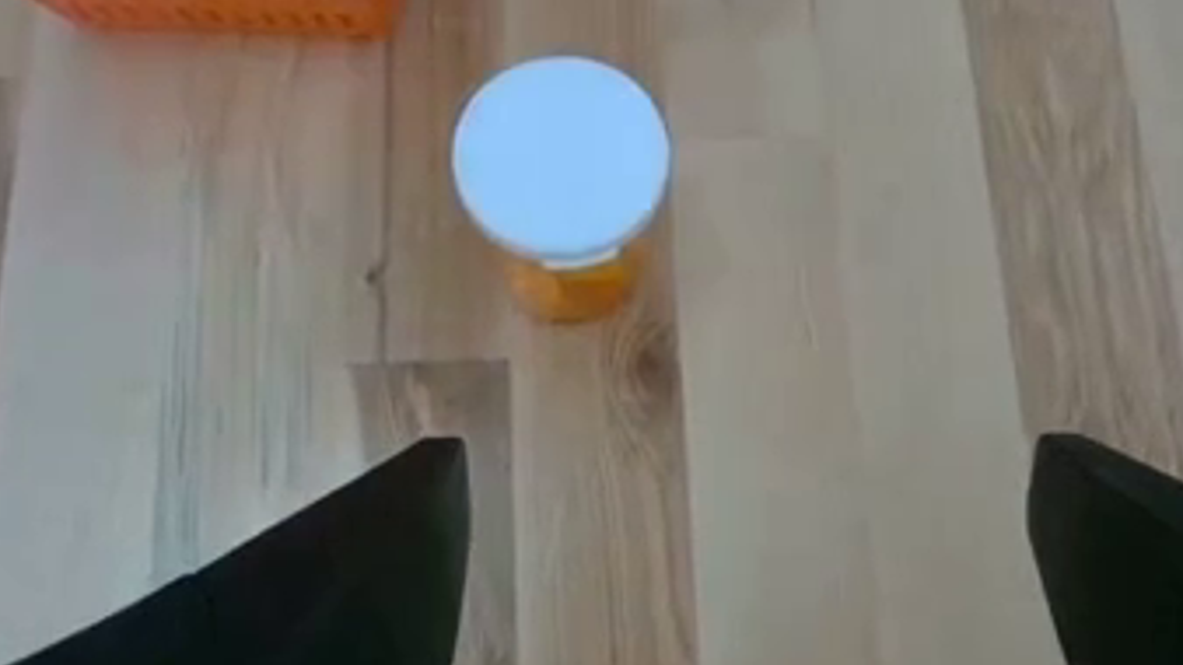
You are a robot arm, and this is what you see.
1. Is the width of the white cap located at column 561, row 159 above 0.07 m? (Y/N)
N
